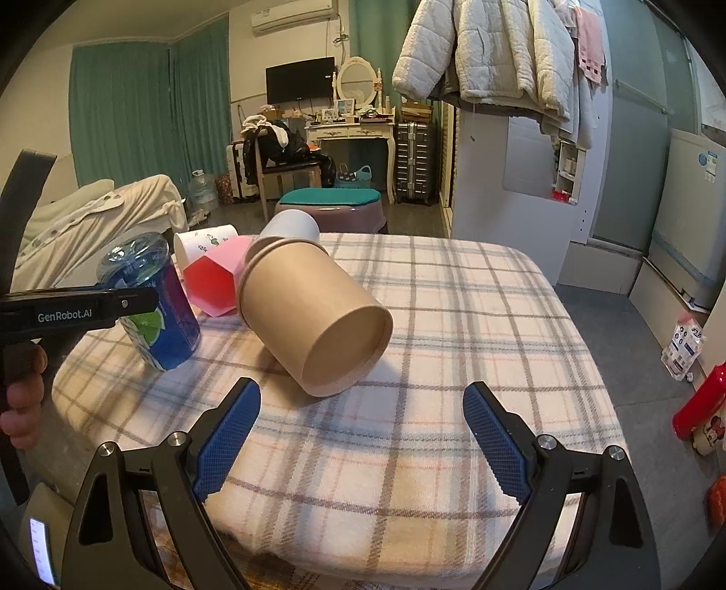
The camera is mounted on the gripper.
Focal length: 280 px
> Can you measure the brown paper cup at pixel x=313, y=318 to the spot at x=520, y=362 in inches? Number only.
6.6
> What is the true 3D distance from the spot at x=260, y=264 to the spot at x=335, y=179 in inches? Number only.
70.4
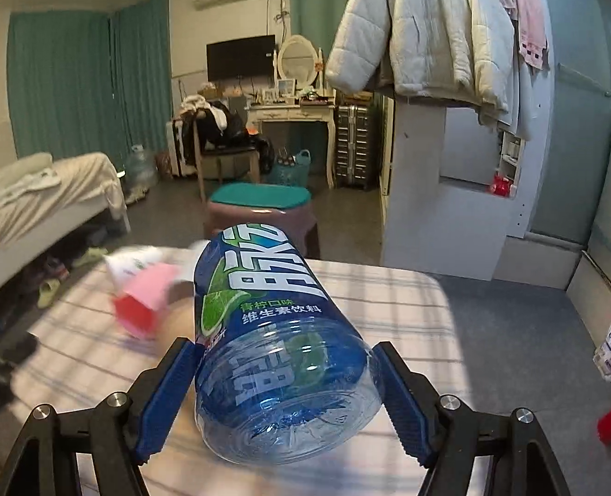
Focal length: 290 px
> Can you measure the spot at x=246, y=281 to the blue plastic drink bottle at pixel x=280, y=364 in inches? Number only.
1.7
> What is the true 3D distance from the pink cup at pixel x=145, y=302 to the table at pixel x=404, y=307 in inches? Number only.
12.4
